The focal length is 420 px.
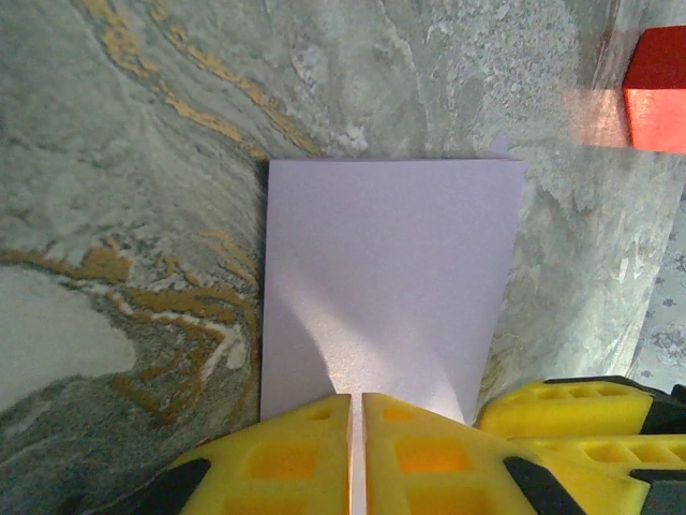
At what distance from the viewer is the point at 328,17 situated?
0.07m

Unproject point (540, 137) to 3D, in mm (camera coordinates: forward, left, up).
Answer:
(137, -63, 40)

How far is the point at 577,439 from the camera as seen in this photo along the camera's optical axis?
0.435 ft

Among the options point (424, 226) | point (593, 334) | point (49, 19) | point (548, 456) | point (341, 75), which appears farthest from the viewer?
point (593, 334)

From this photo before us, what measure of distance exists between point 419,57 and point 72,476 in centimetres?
9.0

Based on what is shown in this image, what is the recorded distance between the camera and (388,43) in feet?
0.25

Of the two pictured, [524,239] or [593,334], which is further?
[593,334]

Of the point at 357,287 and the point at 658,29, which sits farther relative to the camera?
the point at 658,29

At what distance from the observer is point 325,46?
2.60 inches

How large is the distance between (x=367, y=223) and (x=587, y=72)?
12.5 cm

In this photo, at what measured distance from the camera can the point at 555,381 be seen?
0.598ft

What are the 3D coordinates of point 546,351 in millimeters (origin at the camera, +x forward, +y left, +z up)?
(213, -101, -47)

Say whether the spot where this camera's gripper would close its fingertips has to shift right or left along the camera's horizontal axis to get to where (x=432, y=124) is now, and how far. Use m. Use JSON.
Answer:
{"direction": "right", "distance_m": 0.017}

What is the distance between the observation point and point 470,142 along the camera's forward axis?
10.6cm

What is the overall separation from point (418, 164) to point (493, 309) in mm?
74

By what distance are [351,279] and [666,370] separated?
0.70m

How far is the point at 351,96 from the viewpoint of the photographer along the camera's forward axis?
2.86 inches

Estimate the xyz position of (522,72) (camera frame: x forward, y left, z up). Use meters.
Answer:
(0.116, -0.049, 0.052)

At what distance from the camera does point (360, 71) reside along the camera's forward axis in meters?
0.07

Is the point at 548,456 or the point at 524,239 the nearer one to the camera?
the point at 548,456

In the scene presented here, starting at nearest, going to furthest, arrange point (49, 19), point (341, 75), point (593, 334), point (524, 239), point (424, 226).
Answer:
point (49, 19), point (341, 75), point (424, 226), point (524, 239), point (593, 334)

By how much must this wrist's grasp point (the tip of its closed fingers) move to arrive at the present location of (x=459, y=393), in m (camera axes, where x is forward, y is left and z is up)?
(0.049, -0.036, -0.011)

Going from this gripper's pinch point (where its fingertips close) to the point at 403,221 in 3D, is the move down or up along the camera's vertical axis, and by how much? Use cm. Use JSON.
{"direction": "up", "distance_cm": 4.3}

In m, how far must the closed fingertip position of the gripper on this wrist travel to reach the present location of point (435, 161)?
0.06

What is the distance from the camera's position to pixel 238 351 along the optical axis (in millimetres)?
69

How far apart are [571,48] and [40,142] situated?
15.2 cm

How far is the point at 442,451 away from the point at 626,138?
220 mm
